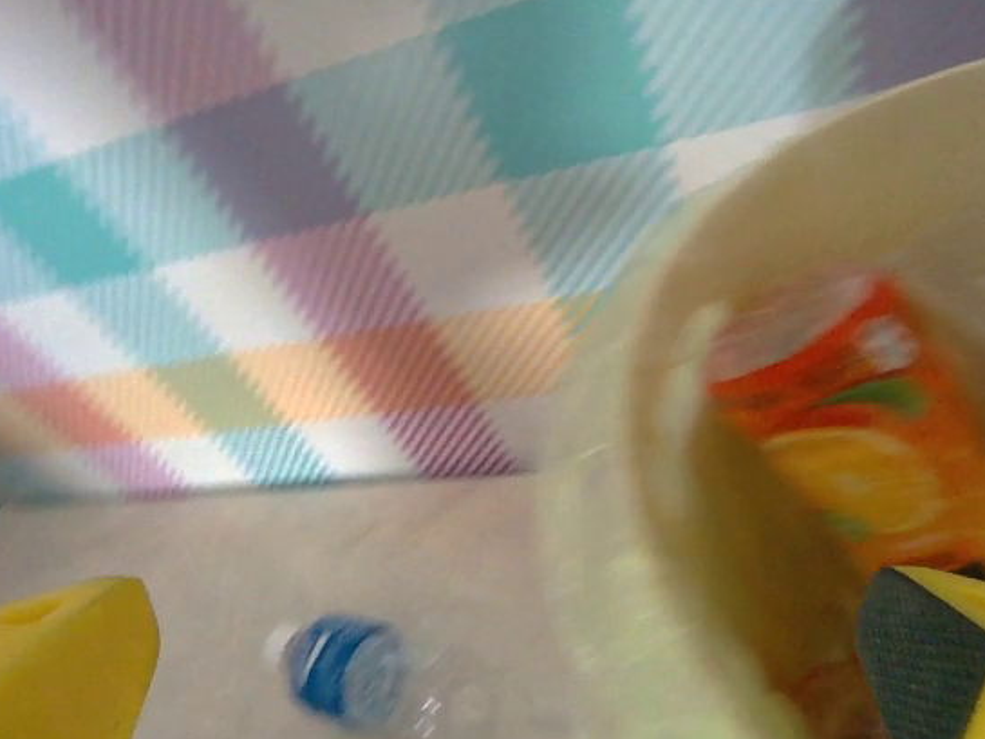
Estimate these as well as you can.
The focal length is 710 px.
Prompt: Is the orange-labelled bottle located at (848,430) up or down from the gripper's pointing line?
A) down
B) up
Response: A) down

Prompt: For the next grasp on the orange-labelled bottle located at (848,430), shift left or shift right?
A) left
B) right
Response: B) right

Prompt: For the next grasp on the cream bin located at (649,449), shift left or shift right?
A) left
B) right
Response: B) right

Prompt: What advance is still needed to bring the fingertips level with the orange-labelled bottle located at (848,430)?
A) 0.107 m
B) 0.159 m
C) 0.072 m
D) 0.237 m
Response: A) 0.107 m

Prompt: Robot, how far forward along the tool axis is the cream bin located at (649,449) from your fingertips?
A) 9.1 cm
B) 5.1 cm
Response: A) 9.1 cm

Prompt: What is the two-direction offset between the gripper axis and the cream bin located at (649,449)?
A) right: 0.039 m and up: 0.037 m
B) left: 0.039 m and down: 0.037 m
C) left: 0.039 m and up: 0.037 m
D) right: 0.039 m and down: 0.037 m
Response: D) right: 0.039 m and down: 0.037 m

